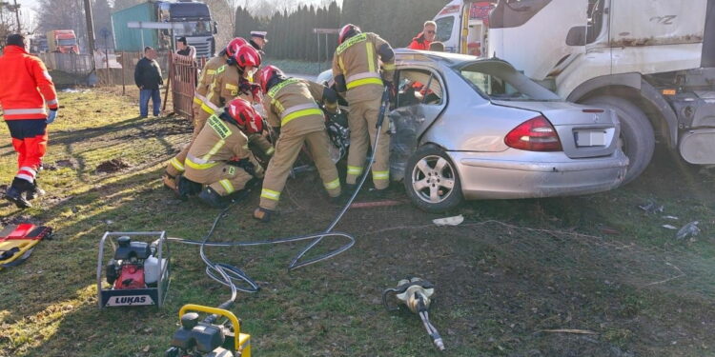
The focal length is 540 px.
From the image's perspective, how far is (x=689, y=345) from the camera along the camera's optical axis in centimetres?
312

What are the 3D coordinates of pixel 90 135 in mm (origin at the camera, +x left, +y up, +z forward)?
(5326, 854, 10758)

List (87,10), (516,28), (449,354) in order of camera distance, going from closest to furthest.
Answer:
1. (449,354)
2. (516,28)
3. (87,10)

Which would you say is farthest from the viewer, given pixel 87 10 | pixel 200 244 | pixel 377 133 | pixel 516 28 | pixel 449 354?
pixel 87 10

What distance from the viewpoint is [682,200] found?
596cm

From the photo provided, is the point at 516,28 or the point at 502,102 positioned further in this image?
the point at 516,28

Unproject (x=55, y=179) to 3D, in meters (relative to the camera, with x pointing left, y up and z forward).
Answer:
(3.98, -0.01, 7.13)

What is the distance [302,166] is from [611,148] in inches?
129

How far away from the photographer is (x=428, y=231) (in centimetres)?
474

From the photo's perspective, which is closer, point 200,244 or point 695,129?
point 200,244

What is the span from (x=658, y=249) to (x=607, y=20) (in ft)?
9.40

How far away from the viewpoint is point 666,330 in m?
3.26

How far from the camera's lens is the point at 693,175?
265 inches

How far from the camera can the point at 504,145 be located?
4684 mm

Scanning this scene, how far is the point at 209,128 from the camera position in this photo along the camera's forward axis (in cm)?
561

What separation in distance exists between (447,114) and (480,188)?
786mm

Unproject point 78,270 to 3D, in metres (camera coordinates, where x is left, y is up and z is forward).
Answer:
(2.17, -0.72, 4.21)

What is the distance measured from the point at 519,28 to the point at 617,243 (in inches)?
130

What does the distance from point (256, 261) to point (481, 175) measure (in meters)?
2.09

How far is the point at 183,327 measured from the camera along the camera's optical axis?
7.92ft

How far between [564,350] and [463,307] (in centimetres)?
69

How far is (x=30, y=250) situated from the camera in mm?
4555

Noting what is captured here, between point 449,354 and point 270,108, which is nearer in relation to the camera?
point 449,354
